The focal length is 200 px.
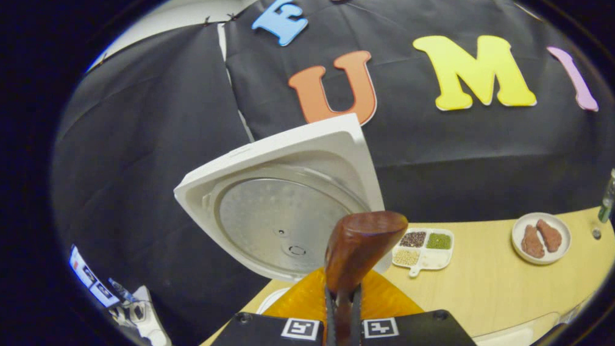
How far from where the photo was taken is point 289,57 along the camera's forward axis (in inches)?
25.30

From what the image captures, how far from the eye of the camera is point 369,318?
6.4cm

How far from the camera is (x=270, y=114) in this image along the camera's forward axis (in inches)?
29.25

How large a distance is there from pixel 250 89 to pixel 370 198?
0.78 meters

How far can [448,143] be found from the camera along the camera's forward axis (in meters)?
0.46

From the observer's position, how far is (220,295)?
32.91 inches

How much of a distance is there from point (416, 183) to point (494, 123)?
0.35 meters

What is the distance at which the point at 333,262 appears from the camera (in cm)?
8.7

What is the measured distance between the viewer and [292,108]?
0.70 m

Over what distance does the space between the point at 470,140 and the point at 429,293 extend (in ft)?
1.59

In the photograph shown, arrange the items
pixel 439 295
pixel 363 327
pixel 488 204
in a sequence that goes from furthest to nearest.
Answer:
pixel 488 204 > pixel 439 295 > pixel 363 327

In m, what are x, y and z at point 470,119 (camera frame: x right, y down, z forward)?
(0.456, -0.193, 0.401)

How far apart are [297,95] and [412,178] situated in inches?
20.39

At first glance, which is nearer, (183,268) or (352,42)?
(352,42)

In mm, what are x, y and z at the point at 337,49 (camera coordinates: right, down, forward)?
(81, -493, 550)

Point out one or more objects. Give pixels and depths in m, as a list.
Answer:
- wooden spoon (356, 252): 0.076 m

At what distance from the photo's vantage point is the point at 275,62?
66.8 cm

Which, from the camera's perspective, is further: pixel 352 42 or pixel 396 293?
pixel 352 42
